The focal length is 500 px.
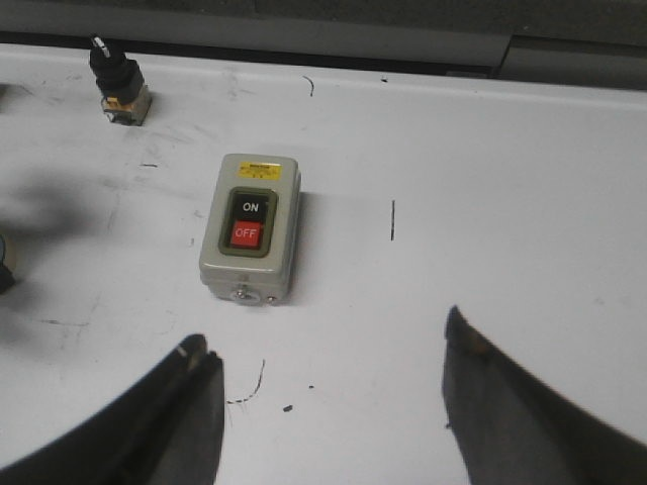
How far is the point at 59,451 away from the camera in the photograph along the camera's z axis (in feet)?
0.228

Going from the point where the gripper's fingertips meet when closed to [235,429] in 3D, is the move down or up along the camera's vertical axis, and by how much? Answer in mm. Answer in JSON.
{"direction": "down", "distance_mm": 93}

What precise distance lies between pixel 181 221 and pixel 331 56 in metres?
0.219

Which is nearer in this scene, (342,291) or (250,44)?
(342,291)

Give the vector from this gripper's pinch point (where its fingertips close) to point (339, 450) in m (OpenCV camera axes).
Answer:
(0.008, 0.103, 0.191)

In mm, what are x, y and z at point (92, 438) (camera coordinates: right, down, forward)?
(-33, 30, 73)

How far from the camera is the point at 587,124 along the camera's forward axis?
0.445m

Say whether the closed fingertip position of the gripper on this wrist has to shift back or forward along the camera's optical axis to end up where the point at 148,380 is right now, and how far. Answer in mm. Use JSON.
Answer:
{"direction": "back", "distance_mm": 27}

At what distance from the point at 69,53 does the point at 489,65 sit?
1.316 feet

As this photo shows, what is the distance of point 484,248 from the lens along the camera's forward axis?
15.00 inches

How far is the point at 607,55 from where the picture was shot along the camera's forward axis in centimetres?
44.3

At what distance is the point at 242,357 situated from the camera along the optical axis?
33.6 centimetres

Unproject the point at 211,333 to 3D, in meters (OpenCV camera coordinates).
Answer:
(-0.075, 0.071, 0.344)

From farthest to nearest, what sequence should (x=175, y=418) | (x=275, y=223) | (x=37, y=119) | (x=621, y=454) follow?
(x=37, y=119)
(x=275, y=223)
(x=175, y=418)
(x=621, y=454)

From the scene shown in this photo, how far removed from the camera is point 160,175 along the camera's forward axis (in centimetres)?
41.3

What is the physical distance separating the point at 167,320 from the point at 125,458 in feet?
0.967

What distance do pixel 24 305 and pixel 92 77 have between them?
227 mm

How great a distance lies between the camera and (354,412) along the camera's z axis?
0.319 m

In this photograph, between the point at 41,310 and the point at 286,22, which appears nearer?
the point at 41,310

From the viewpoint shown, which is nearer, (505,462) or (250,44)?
(505,462)

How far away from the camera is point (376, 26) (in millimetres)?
444

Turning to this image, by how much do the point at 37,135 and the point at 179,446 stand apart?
1.395ft

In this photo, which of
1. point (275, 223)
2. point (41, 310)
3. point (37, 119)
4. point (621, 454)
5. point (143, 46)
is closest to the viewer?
point (621, 454)

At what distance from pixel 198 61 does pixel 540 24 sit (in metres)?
0.305

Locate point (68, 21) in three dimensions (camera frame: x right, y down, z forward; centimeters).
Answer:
(-23.8, -19.7, 47.4)

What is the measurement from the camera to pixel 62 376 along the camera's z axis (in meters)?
0.330

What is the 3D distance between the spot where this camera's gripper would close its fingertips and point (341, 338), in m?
0.231
